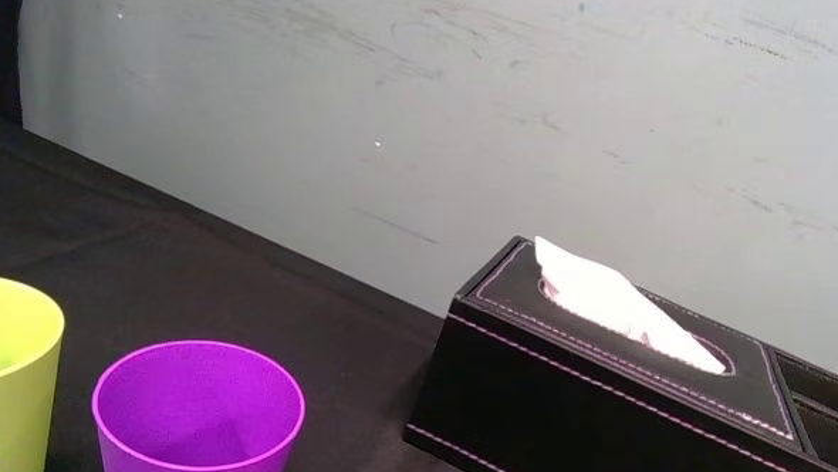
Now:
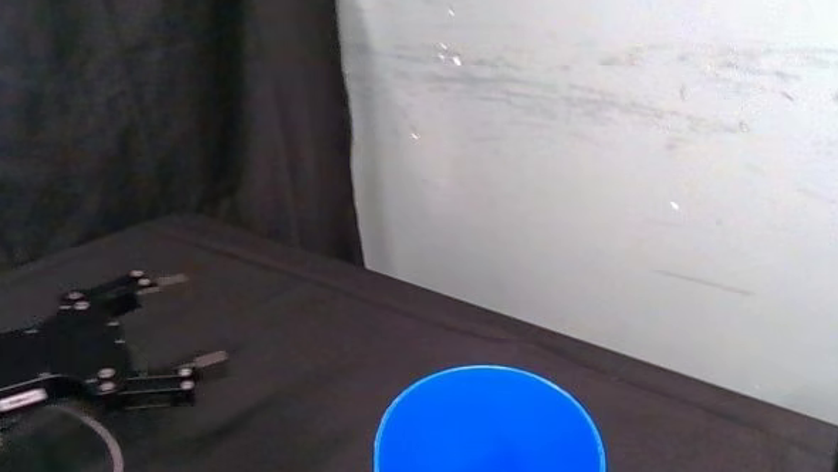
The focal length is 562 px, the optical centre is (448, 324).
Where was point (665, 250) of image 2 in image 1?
[365, 189]
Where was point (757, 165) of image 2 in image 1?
[448, 116]
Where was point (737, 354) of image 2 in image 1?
[419, 303]
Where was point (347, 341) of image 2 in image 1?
out of view
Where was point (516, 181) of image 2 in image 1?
[228, 91]
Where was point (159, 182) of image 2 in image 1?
out of view
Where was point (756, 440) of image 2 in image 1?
[375, 322]
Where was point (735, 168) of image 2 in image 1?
[430, 115]
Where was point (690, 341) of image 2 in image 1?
[380, 287]
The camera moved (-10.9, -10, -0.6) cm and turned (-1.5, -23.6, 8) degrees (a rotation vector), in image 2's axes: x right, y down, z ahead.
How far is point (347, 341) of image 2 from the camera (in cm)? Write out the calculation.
Match in image 1: out of view, so can't triangulate
Depth: about 52.5 cm
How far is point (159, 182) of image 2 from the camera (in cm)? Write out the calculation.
Match in image 1: out of view, so can't triangulate
Depth: about 76.6 cm
